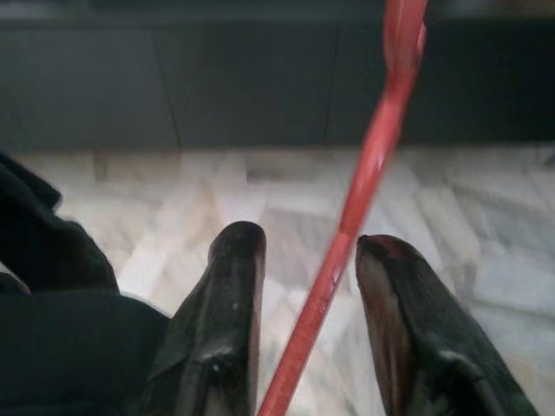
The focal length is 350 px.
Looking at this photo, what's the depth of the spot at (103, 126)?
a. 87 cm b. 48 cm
a
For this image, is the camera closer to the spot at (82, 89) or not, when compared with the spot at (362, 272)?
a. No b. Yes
a
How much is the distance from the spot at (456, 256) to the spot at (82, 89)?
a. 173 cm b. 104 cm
b
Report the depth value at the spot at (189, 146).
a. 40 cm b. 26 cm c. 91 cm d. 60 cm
c
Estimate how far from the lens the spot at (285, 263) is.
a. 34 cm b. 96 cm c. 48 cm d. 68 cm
b
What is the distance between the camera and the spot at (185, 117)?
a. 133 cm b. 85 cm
b
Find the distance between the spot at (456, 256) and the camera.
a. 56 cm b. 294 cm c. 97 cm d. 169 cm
c
